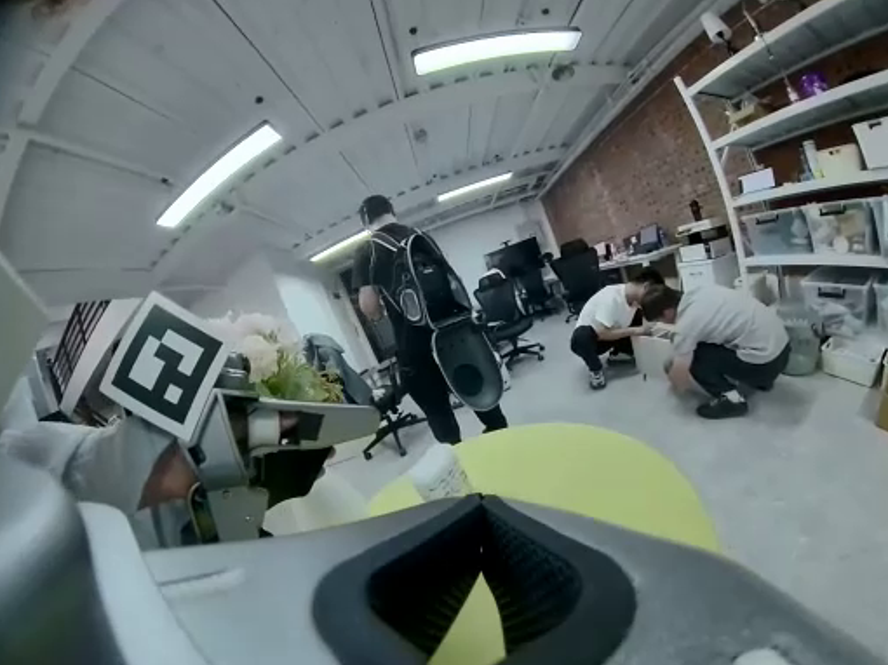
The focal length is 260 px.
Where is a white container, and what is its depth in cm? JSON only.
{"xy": [436, 474], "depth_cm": 32.1}
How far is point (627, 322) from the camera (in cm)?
180.5
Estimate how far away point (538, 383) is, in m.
2.39
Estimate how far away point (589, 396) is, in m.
1.83
